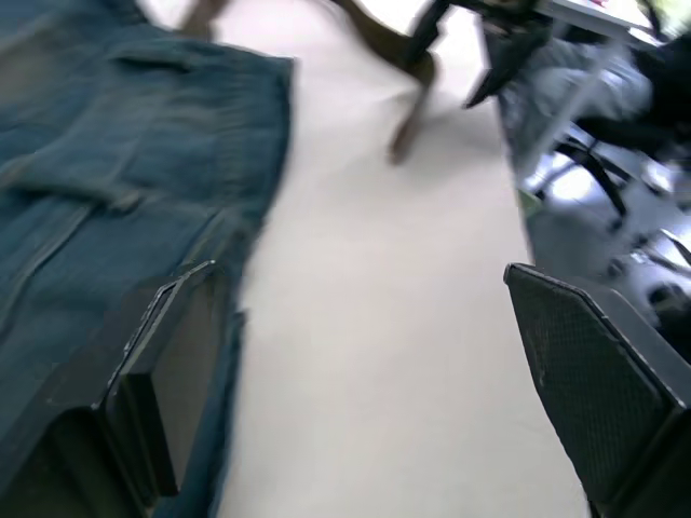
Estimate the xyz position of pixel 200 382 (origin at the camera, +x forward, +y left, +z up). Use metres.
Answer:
(0.078, 0.027, -0.023)

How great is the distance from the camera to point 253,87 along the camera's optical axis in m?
0.333

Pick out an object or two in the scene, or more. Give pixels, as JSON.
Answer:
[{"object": "denim", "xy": [97, 162]}]

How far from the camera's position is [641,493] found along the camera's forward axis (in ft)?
0.203

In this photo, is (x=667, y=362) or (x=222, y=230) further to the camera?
(x=222, y=230)

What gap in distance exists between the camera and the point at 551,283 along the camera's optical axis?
83 millimetres

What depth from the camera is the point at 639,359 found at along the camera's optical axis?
0.199ft

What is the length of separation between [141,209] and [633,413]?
0.243 meters

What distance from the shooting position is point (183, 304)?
2.82 inches

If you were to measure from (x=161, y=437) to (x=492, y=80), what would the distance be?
34.4 cm

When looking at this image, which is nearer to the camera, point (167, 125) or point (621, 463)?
point (621, 463)

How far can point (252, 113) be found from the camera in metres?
0.313

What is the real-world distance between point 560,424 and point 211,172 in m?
0.247

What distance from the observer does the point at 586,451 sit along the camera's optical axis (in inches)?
2.79

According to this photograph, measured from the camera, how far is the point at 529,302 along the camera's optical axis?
0.092 metres

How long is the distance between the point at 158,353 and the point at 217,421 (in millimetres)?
118

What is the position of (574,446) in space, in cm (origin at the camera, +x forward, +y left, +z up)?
(7.4, -4.0, -3.3)
